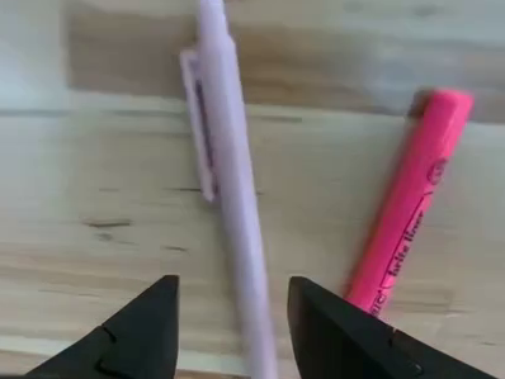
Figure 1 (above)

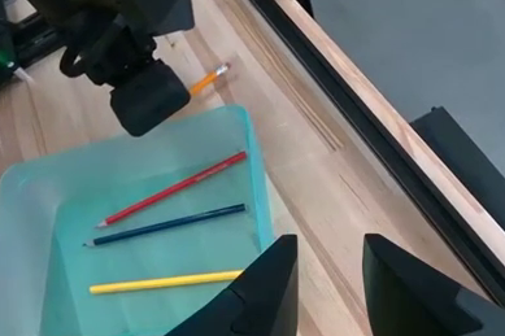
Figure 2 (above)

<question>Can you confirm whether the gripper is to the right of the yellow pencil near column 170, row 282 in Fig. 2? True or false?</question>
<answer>true</answer>
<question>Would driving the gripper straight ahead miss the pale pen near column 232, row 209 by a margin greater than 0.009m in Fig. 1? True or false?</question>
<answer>true</answer>
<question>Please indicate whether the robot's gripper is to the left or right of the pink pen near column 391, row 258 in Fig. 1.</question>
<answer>left</answer>
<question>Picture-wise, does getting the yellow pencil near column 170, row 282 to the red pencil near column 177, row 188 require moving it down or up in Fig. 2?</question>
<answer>up</answer>
